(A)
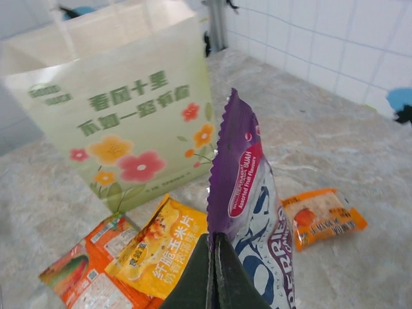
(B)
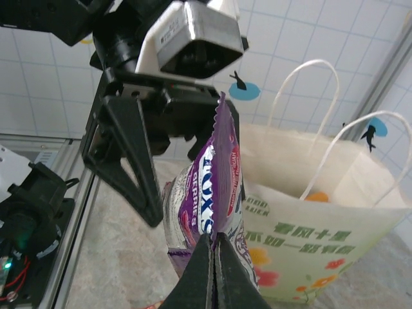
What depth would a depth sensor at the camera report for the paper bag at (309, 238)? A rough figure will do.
28 cm.
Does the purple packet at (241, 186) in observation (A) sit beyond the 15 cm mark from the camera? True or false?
False.
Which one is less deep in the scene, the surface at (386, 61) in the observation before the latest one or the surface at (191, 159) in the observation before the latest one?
The surface at (191, 159) in the observation before the latest one.
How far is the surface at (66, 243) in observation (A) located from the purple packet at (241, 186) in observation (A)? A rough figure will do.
40 cm.
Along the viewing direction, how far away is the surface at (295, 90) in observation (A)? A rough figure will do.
59 cm.
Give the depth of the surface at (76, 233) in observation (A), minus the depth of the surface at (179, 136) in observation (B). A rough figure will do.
17 cm.
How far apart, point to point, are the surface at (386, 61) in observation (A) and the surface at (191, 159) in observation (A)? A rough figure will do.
40 cm.
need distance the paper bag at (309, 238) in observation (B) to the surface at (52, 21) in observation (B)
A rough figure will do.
32 cm.
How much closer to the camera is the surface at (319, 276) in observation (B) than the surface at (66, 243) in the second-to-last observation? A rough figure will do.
6 cm.
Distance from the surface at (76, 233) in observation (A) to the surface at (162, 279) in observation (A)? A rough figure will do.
19 cm.
